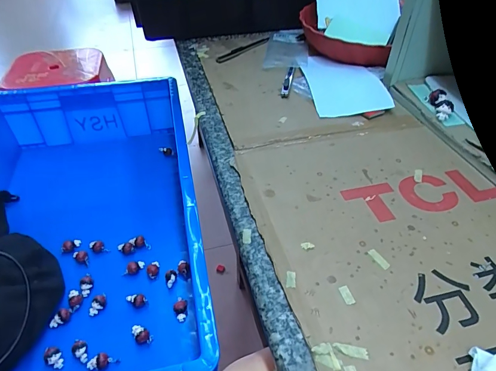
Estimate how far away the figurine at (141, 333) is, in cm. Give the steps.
Edge pixels: (131, 333), (150, 333)
True span ≈ 2.6 cm
Span in pixels = 150 - 131 = 19 px
Focal length ≈ 350 px
Distance from the camera = focal length * true span / span in pixels = 350 * 2.6 / 19 = 47.9 cm
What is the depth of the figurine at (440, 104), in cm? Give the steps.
Edge pixels: (432, 90), (448, 117)
True span ≈ 4.1 cm
Span in pixels = sqrt((448 - 432)^2 + (117 - 90)^2) = 31 px
Distance from the camera = focal length * true span / span in pixels = 350 * 4.1 / 31 = 46.3 cm
